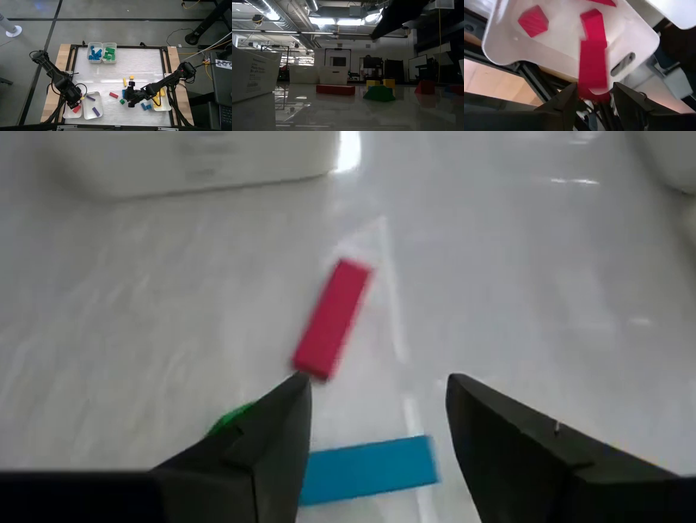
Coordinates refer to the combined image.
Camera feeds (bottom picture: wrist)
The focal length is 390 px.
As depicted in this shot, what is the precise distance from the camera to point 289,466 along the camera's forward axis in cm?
8.0

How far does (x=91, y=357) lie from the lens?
0.209 metres

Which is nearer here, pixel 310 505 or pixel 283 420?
pixel 283 420

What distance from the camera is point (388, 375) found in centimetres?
23.5

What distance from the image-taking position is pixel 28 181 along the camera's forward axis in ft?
0.808

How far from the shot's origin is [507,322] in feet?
0.869

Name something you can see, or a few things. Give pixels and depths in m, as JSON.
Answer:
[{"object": "blue bar", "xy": [366, 468], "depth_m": 0.196}]

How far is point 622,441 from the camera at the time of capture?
24.4 cm

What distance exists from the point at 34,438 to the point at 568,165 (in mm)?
429

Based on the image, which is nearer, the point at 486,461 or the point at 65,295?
the point at 486,461

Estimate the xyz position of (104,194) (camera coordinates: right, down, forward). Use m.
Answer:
(-0.158, -0.086, 0.246)

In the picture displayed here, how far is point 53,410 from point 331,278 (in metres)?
0.165

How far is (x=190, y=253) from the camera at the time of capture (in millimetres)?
245

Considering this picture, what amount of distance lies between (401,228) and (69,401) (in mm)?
231

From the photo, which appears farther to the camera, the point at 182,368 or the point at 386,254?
the point at 386,254

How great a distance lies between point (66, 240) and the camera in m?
0.235

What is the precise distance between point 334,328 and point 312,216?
9.4 cm

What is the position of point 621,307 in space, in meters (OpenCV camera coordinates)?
(0.199, -0.014, 0.287)
